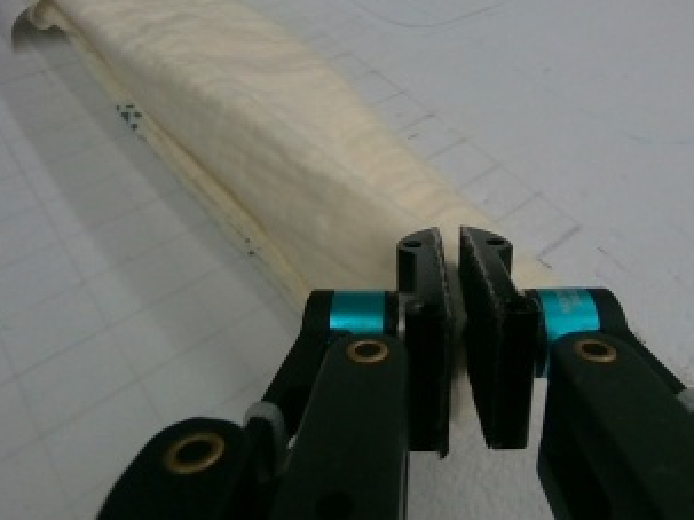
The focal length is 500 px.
more distant of the spot at (486, 271) / the spot at (30, 289) - The spot at (30, 289).
the spot at (514, 239) camera distance - 6.6 inches.
the spot at (605, 372) observed depth - 2.4 inches.
camera-to-spot at (179, 351) distance - 5.6 inches.
distant one of the spot at (647, 282), the spot at (191, 170) - The spot at (191, 170).
